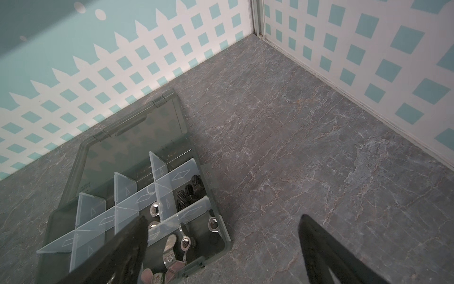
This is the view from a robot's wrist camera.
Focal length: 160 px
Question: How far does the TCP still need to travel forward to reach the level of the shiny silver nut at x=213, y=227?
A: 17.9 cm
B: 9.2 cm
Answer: B

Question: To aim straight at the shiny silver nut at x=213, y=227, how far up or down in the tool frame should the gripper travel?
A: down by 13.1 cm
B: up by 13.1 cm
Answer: A

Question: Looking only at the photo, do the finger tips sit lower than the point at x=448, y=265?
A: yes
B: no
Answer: B

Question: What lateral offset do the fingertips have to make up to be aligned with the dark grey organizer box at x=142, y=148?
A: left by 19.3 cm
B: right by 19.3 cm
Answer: A

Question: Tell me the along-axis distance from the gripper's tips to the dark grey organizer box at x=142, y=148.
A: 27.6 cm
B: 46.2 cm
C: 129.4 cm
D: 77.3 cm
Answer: A

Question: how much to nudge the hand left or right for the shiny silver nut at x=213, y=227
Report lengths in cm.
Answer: left by 1.2 cm

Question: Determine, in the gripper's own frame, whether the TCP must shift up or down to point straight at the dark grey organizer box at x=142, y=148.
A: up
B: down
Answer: B

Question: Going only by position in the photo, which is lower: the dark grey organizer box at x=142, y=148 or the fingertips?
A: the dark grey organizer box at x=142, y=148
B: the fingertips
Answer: B

